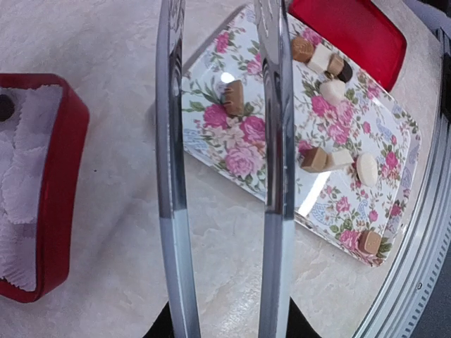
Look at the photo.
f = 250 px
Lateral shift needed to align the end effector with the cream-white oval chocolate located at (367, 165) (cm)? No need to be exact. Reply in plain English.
Measured sideways from the fingers, the position of the cream-white oval chocolate located at (367, 165) is 15 centimetres right.

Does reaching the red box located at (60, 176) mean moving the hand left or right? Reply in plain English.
Horizontally, the red box located at (60, 176) is offset from the gripper to the left.

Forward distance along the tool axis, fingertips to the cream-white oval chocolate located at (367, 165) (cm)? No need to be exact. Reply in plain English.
The approach-axis offset between the TCP and the cream-white oval chocolate located at (367, 165) is 16 centimetres.

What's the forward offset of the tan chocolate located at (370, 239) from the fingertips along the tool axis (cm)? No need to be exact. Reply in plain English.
Looking down the gripper's axis, the fingertips are behind the tan chocolate located at (370, 239) by 12 centimetres.

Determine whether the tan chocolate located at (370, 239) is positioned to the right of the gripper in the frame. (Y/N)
Y.

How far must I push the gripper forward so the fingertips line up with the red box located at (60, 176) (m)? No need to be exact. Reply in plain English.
The fingertips would draw level with the red box located at (60, 176) after a forward move of 0.08 metres.

